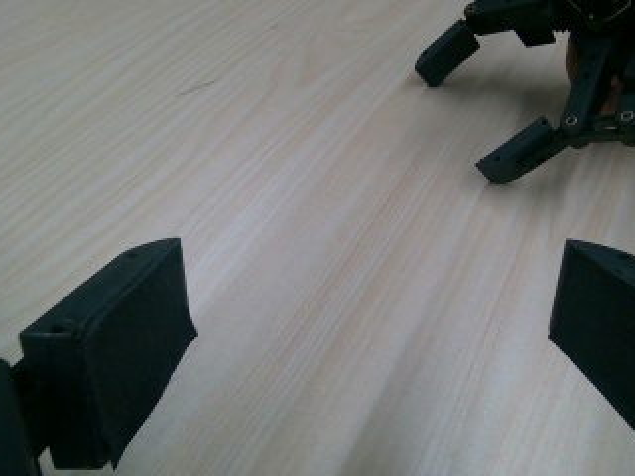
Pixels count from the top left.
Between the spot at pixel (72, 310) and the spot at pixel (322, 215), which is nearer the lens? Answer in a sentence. Of the spot at pixel (322, 215) and the spot at pixel (72, 310), the camera is closer to the spot at pixel (72, 310).
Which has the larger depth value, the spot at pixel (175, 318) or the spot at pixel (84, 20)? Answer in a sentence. Given the spot at pixel (175, 318) and the spot at pixel (84, 20), the farther one from the lens is the spot at pixel (84, 20).
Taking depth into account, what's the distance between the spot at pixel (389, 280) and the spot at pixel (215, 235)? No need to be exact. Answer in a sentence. From the spot at pixel (389, 280) to the spot at pixel (215, 235) it is 3 inches.
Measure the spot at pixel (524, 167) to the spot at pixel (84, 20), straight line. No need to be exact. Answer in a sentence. The spot at pixel (524, 167) and the spot at pixel (84, 20) are 13 inches apart.
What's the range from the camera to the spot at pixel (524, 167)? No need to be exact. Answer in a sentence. The spot at pixel (524, 167) appears at a camera distance of 9 inches.
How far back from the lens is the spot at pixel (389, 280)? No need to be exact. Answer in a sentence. Along the camera's viewing axis, the spot at pixel (389, 280) is 8 inches out.
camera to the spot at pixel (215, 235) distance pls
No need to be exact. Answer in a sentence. The scene depth at the spot at pixel (215, 235) is 8 inches.
